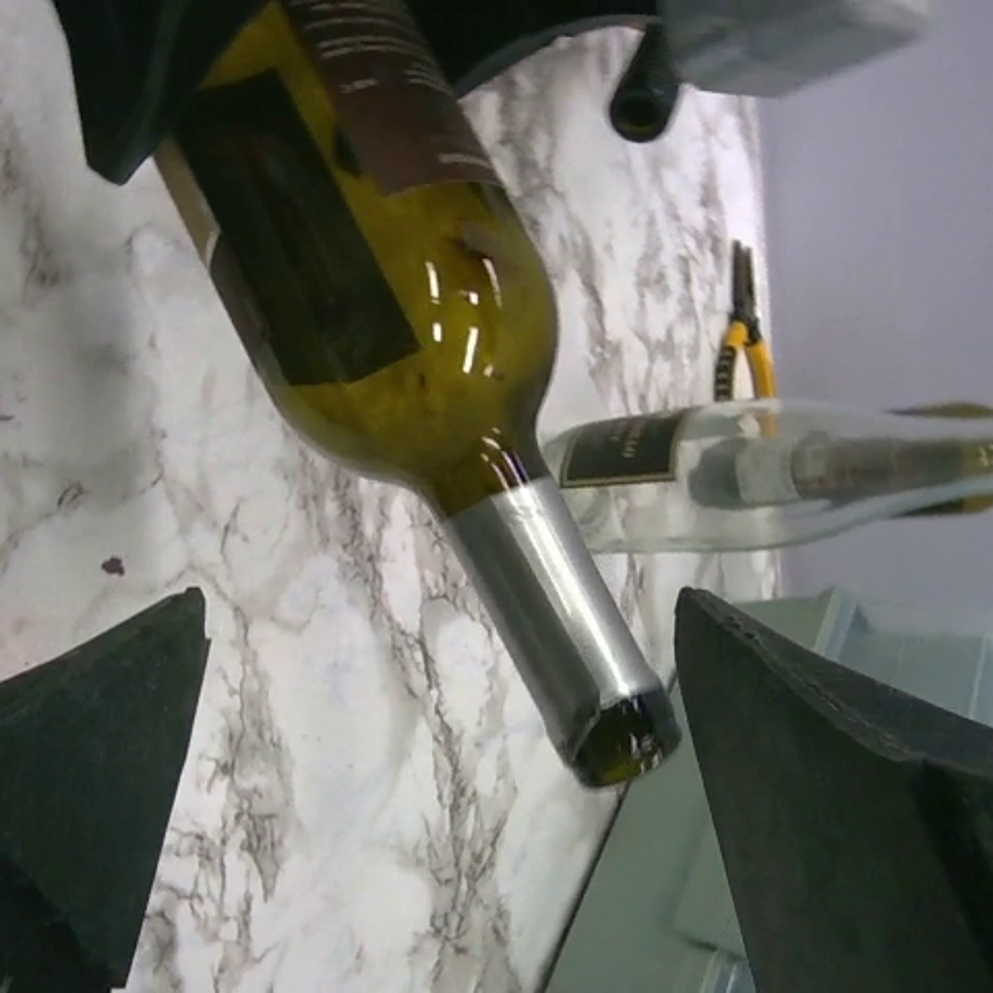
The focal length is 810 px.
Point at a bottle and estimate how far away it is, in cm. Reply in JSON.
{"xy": [360, 236], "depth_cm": 16.8}
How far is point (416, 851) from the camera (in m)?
0.435
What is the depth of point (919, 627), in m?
0.515
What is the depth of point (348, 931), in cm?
40.3
